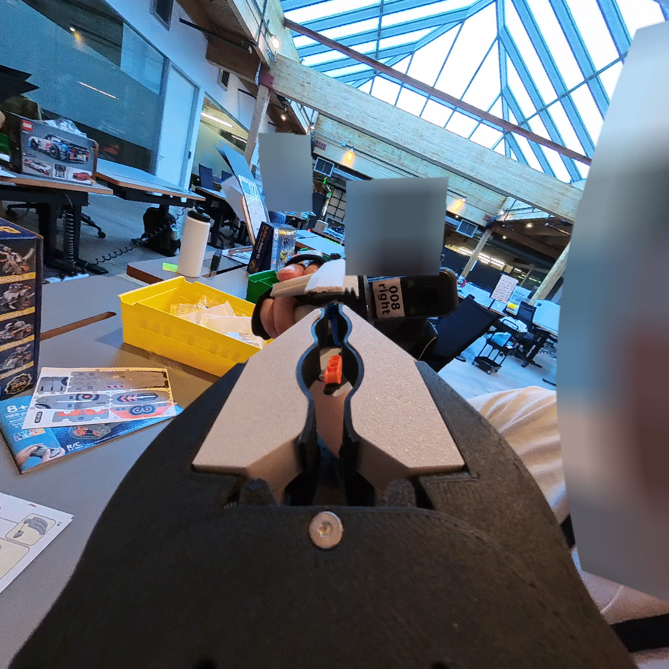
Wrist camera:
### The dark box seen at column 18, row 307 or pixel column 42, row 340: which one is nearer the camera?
the dark box seen at column 18, row 307

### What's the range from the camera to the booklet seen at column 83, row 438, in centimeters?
36.4 cm

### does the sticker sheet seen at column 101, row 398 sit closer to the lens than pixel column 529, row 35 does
yes

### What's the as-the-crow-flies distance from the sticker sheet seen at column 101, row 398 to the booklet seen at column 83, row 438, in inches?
3.1 in

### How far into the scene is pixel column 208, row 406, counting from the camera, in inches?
3.1 in

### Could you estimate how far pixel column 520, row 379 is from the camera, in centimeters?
420.3 cm

